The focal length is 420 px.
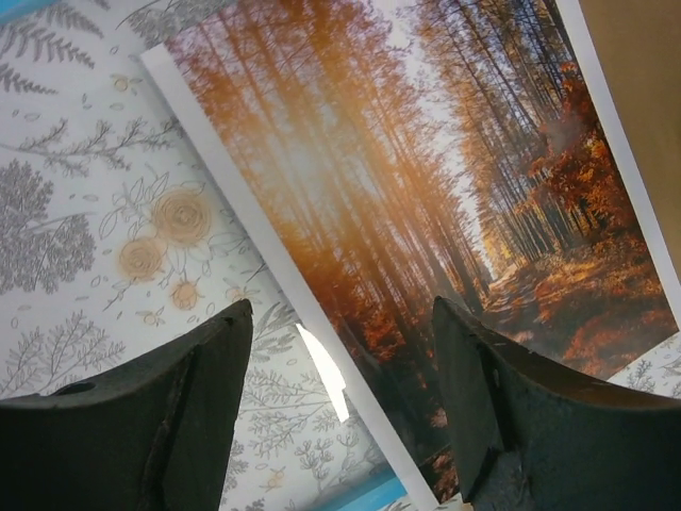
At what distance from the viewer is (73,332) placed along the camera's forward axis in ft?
0.942

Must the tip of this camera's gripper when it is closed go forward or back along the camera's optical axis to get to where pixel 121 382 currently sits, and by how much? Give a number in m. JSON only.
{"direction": "back", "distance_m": 0.072}

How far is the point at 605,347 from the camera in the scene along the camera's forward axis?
360 mm

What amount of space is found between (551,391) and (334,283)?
23.0cm

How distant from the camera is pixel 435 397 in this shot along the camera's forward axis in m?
0.322

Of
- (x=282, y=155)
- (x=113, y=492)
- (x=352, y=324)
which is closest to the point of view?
(x=113, y=492)

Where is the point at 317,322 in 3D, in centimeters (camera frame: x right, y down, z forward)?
(-2.1, 4.7, 29.9)

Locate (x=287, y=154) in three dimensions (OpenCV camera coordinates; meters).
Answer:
(-0.039, -0.068, 0.277)

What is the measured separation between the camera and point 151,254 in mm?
289

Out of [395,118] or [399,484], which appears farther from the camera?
[399,484]

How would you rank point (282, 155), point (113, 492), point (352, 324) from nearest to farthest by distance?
point (113, 492)
point (282, 155)
point (352, 324)

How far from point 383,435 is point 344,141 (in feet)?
0.727

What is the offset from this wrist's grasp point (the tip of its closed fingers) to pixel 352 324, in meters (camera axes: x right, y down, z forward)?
(0.006, 0.029, 0.153)

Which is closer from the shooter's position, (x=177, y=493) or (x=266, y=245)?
(x=177, y=493)

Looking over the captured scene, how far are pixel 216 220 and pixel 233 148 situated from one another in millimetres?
53

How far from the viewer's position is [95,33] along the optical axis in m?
0.262

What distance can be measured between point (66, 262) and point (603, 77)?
0.419 metres

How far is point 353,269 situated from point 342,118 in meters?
0.103

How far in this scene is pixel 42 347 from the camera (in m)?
0.285

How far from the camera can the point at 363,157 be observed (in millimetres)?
285

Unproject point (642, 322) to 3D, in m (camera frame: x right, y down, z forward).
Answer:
(0.260, 0.058, 0.364)

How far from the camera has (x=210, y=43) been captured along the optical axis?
10.21 inches

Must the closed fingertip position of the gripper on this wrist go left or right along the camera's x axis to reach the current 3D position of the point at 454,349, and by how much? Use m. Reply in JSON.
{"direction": "right", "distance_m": 0.033}

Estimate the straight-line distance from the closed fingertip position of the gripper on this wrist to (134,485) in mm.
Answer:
89

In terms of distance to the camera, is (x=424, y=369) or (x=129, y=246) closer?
(x=129, y=246)

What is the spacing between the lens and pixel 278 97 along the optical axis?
10.65 inches

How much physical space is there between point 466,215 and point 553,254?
3.44 inches
